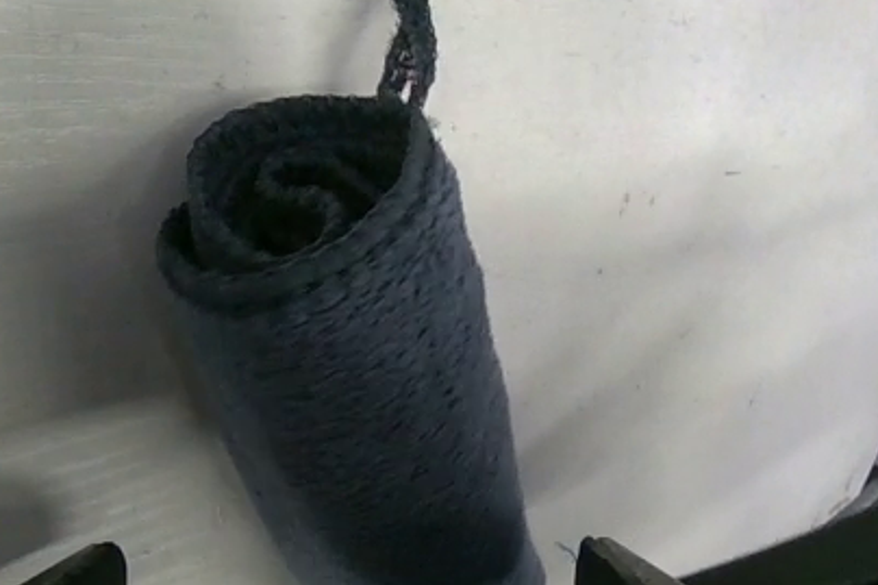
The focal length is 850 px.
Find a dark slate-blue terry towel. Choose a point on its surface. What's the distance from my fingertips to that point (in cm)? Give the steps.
Where the fingertips would meet: at (352, 549), depth ≈ 14.8 cm
Dark slate-blue terry towel: at (314, 255), depth ≈ 11.2 cm
Ahead = object depth - fingertip depth = 11.2 - 14.8 = -3.6 cm
Right of the fingertips ≈ -0.3 cm
Down from the fingertips ≈ -4.5 cm
Straight-line distance = sqrt(ahead^2 + right^2 + down^2) = sqrt((-3.6)^2 + (-0.3)^2 + (-4.5)^2) = 5.8 cm
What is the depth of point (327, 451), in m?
0.130
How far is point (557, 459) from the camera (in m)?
0.279
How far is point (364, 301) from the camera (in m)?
0.113
